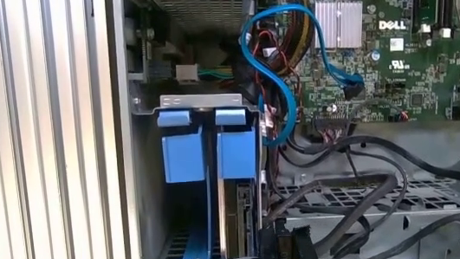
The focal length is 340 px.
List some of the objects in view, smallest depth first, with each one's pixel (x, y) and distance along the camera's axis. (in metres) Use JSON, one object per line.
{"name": "black cable", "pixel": [350, 246], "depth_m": 0.263}
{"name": "black cable", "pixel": [363, 237], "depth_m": 0.264}
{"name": "black cable", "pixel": [388, 182], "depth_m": 0.326}
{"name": "black cable", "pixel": [312, 149], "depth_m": 0.328}
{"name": "black cable", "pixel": [363, 181], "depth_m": 0.336}

